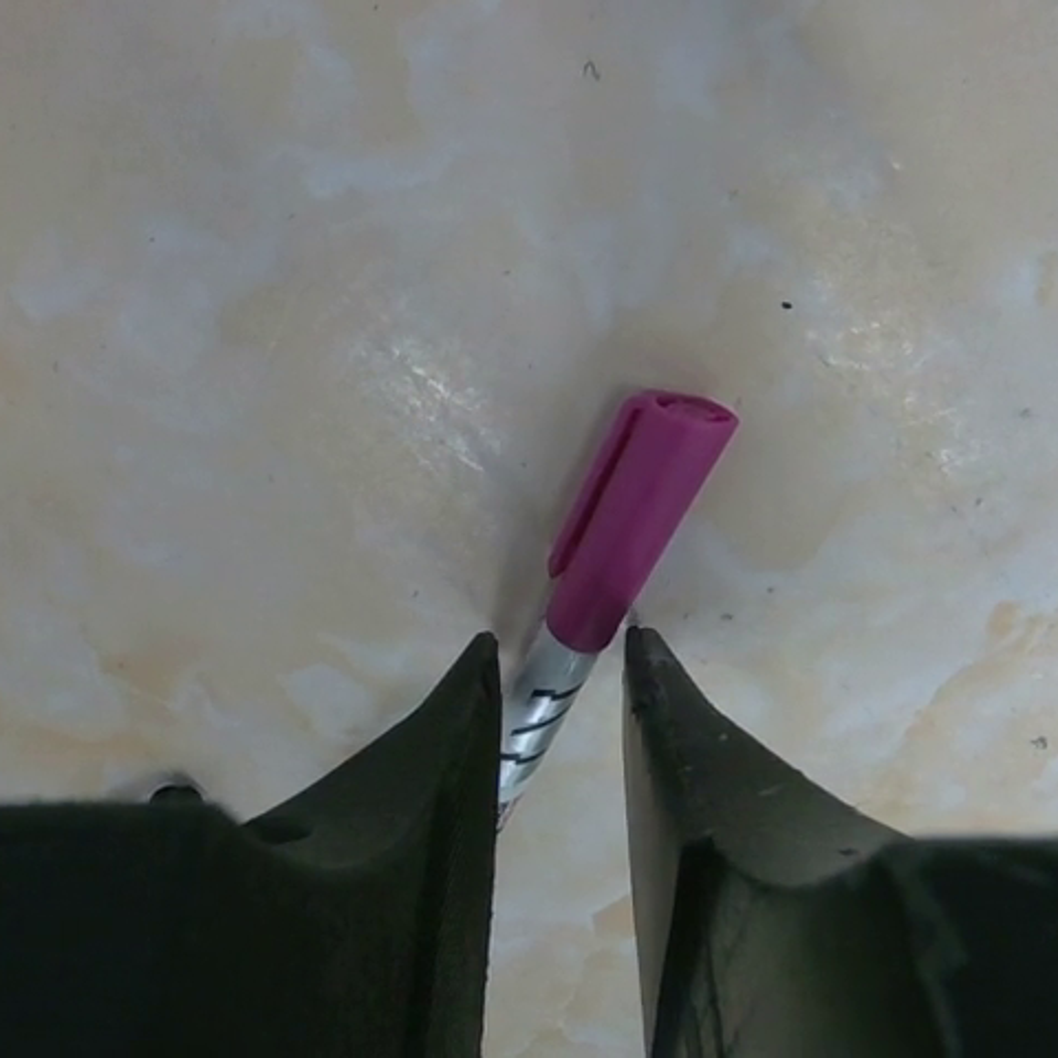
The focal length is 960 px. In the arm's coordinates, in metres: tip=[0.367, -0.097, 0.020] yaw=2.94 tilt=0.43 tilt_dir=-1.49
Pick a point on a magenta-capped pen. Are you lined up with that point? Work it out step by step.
Magenta-capped pen: pixel (611, 578)
Going straight down, the gripper lands at: (568, 652)
Error right in the picture ≈ 0.007 m
Error up in the picture ≈ 0.017 m
Picture right, in the arm's axes = (cos(yaw), sin(yaw)) = (cos(2.94), sin(2.94)) = (-0.980, 0.200)
Picture up, in the arm's axes = (-sin(yaw), cos(yaw)) = (-0.200, -0.980)
Move = error right * picture right + error up * picture up = 0.007 * (-0.980, 0.200) + 0.017 * (-0.200, -0.980) = (-0.010, -0.015) m
Target = tip + move = (0.367, -0.097) + (-0.010, -0.015) = (0.357, -0.112) m
Distance to move = sqrt((-0.010)^2 + (-0.015)^2) = 0.018 m
Lined up (within 0.02 m)? 0.018 < 0.02, so yes
